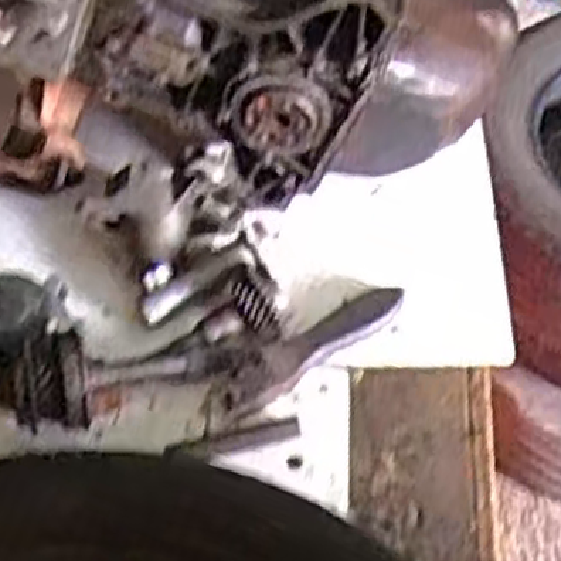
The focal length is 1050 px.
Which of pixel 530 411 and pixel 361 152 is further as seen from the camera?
pixel 530 411

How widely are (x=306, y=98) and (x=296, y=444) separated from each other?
0.27 m

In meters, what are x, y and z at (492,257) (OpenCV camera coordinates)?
(0.189, -0.021, 0.937)

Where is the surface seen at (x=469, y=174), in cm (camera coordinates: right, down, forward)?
(17.5, -9.8, 96.6)

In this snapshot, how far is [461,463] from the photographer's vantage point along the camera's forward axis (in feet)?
2.69

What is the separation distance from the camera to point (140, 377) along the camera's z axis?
33.27 inches

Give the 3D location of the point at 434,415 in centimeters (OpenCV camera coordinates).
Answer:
(12.2, 10.7, 84.1)

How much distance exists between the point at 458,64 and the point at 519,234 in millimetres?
301

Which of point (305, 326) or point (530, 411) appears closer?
point (305, 326)

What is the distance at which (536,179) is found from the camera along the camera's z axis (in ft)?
4.00

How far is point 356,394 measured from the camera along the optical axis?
0.84m

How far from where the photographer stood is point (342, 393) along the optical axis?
842mm

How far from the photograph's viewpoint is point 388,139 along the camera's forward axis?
87.7cm

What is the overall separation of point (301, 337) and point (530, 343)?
1.673 feet

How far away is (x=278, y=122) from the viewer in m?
0.86

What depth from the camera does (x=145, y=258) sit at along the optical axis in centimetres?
92.0

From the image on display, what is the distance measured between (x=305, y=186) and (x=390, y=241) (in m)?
0.09

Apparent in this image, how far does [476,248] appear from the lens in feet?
3.08

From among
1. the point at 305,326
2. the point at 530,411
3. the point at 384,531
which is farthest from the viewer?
the point at 530,411

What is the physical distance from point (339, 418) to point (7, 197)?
1.242ft

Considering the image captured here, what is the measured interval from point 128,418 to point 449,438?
25.5 cm

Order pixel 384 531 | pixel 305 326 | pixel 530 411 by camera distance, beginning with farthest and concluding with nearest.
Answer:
pixel 530 411
pixel 305 326
pixel 384 531
